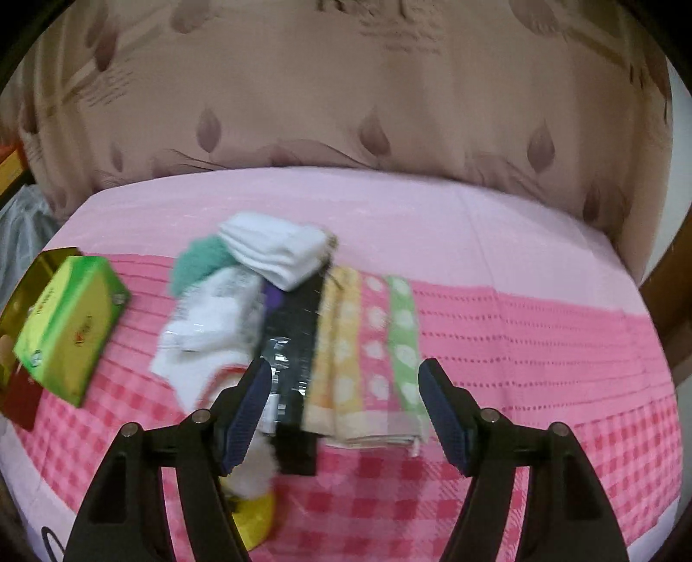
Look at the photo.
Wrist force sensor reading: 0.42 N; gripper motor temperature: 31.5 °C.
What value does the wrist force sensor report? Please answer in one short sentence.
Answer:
The wrist force sensor reports 0.42 N.
Is the point at [137, 364] farther from the camera than the point at [340, 246], or is it the other way around?
Answer:
The point at [340, 246] lies farther out.
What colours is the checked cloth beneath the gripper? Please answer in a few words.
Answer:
Pink and white
Find the depth of the teal fluffy cloth seen at [199, 261].
Answer:
Maybe 0.187 m.
How far away from the viewer does the dark shiny packet seen at [294, 341] sit?
Answer:
The dark shiny packet seen at [294, 341] sits about 0.162 m away.
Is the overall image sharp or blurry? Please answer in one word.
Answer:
Blurry
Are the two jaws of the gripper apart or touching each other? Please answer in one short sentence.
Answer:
The two jaws of the gripper are apart.
